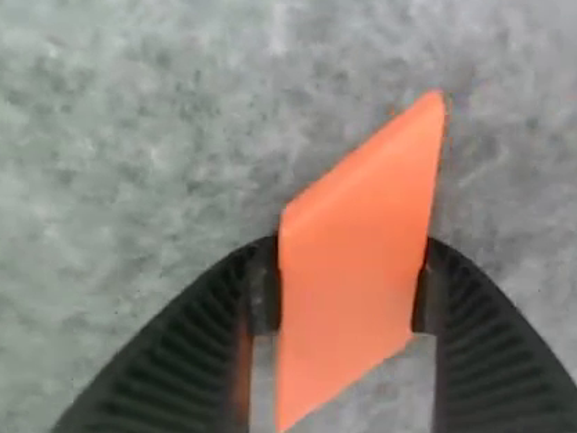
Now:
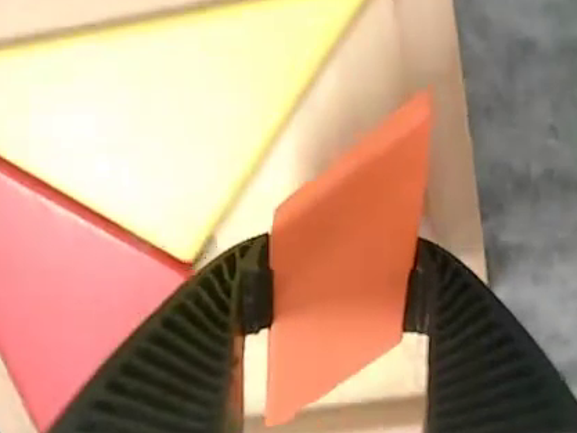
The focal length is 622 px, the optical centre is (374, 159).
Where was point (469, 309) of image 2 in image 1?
on the gripper
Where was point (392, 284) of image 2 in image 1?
moved
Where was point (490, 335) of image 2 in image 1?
on the gripper
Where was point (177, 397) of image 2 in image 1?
on the gripper
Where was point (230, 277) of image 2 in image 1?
on the gripper
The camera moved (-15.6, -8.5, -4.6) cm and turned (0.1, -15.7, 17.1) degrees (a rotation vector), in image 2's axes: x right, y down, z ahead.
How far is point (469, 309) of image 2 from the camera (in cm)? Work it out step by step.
Match in image 1: it moves with the camera, so can't triangulate
Depth by eye ≈ 10.7 cm
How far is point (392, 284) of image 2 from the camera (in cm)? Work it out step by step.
Match in image 1: it moved, so can't triangulate
Depth by eye ≈ 11.8 cm
